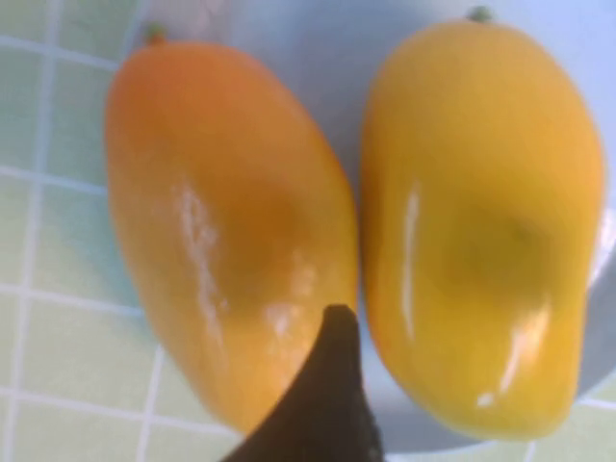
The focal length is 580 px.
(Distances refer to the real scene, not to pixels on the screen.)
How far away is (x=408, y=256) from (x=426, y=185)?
2.0 centimetres

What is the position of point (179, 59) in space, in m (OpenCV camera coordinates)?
(-0.033, -0.049, 0.155)

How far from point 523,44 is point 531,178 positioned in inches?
1.53

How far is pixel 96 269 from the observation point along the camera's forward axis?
0.213m

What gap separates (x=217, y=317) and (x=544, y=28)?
0.143m

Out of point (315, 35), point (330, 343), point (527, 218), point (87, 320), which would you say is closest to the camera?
point (330, 343)

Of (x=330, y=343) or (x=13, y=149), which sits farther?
(x=13, y=149)

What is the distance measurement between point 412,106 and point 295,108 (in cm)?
3.3

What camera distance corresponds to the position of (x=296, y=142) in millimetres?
157

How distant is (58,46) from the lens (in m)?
0.193

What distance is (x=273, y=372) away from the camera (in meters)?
0.158

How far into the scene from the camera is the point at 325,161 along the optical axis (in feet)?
0.537

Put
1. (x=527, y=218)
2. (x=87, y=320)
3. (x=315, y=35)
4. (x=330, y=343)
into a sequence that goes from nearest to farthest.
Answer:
(x=330, y=343)
(x=527, y=218)
(x=315, y=35)
(x=87, y=320)

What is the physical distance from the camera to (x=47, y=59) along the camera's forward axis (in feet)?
0.637

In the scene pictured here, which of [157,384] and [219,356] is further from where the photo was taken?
[157,384]

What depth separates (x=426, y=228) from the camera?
0.501 ft

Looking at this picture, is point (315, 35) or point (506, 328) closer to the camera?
point (506, 328)

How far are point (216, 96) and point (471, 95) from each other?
6.5 centimetres

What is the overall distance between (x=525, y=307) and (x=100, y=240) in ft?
0.473

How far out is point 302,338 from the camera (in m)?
0.157

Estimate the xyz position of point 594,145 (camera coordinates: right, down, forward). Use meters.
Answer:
(0.079, -0.027, 0.161)

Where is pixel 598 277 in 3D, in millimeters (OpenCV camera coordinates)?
(106, 12, 213)

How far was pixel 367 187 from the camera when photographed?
6.70 inches
